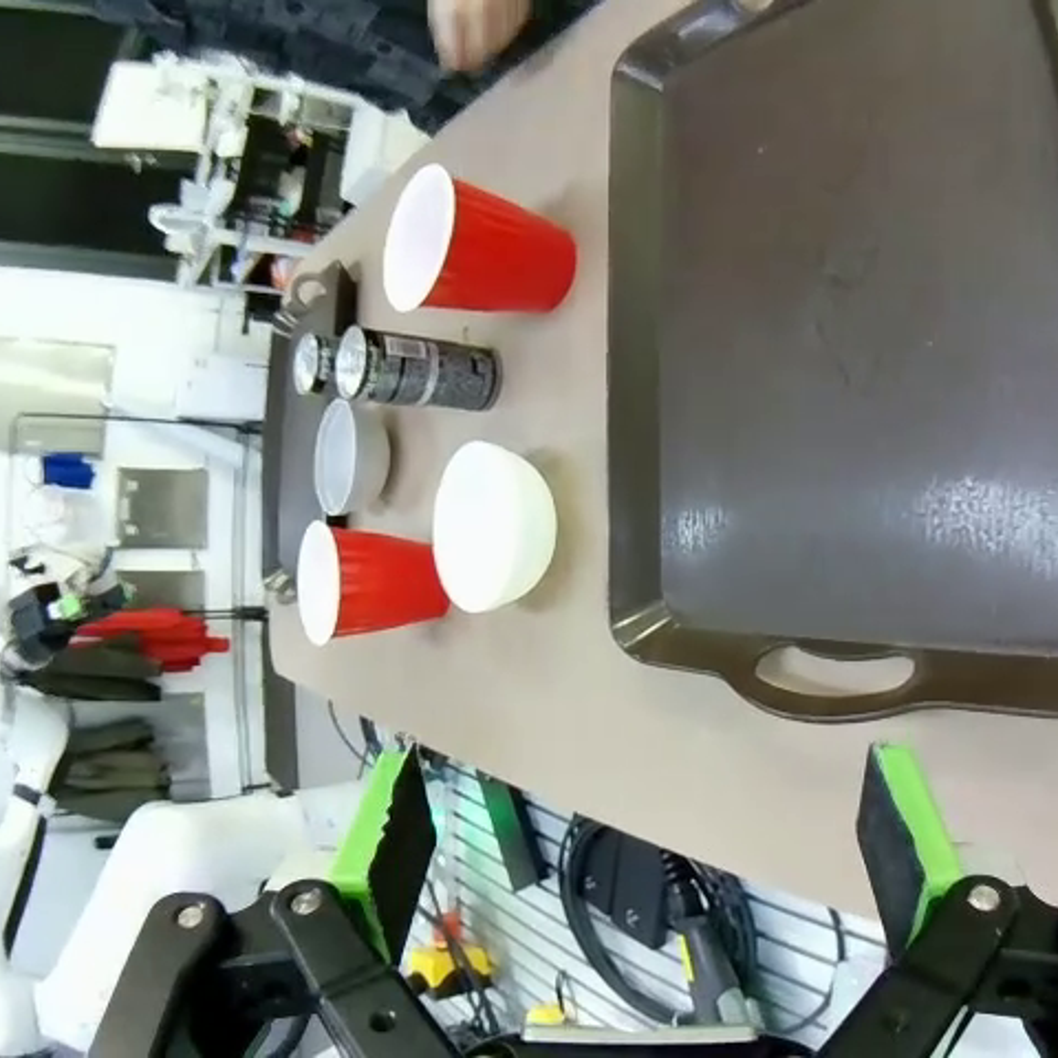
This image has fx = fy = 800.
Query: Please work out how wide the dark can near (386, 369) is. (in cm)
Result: 4.7
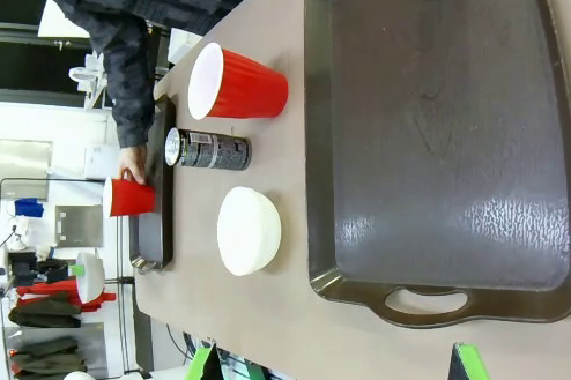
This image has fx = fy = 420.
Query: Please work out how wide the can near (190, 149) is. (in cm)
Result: 4.8
